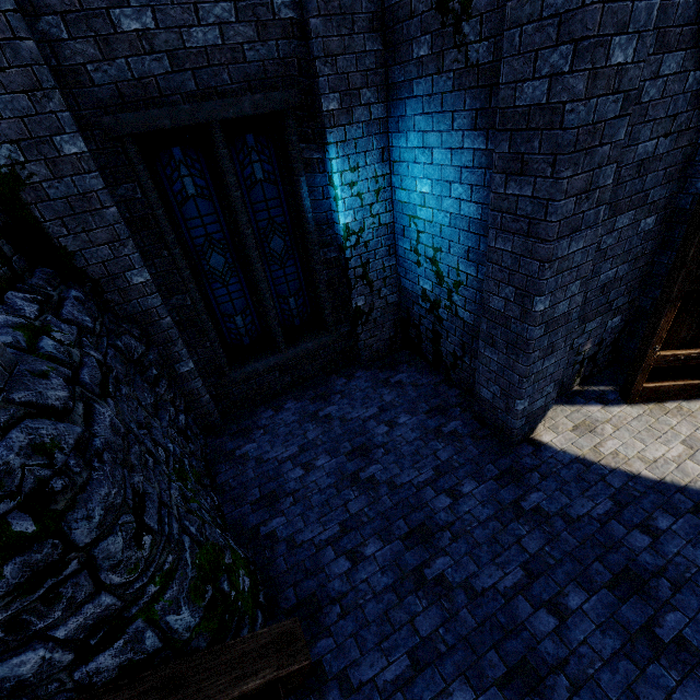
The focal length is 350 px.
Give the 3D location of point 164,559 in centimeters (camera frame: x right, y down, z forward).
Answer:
(-147, 166, 277)

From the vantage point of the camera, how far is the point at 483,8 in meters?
3.39

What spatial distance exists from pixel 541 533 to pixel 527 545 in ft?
0.80

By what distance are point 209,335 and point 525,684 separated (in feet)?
18.0

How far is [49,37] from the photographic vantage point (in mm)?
3475

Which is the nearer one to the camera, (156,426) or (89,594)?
(89,594)

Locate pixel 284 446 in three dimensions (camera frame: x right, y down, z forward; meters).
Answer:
(-1.06, 1.57, 5.68)

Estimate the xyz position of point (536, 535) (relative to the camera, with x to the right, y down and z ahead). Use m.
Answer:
(2.17, 2.16, 4.07)

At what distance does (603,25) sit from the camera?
2525 millimetres

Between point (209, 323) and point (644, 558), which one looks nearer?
point (644, 558)

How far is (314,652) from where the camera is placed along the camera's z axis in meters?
3.47

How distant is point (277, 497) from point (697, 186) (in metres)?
6.82

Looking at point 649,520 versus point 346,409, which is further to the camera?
point 346,409

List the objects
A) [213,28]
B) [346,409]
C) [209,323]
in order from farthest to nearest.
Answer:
[346,409]
[209,323]
[213,28]

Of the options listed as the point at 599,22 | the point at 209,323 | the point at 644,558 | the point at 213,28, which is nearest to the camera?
the point at 599,22

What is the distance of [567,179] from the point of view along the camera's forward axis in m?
3.08

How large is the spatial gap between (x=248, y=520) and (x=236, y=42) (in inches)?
235

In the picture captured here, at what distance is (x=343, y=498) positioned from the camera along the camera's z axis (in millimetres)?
4789

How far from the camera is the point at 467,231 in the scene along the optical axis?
4.66m

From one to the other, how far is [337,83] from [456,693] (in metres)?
6.78

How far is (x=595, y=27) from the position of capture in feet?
8.21

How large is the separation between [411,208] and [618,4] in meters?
3.18

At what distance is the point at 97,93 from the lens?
12.5ft
